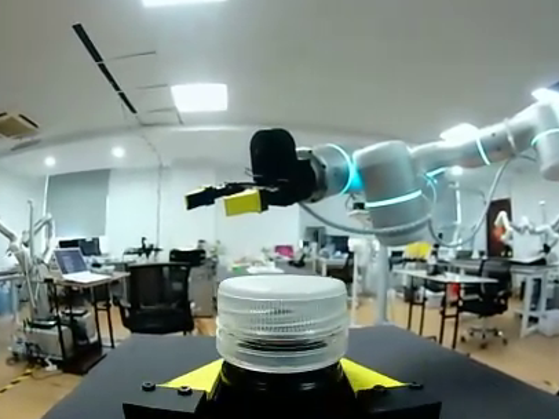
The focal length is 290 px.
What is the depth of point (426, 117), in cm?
267.4
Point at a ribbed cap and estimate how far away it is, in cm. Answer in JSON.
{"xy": [282, 321], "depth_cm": 8.6}
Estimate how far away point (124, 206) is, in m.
3.550
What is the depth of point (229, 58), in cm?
180.5
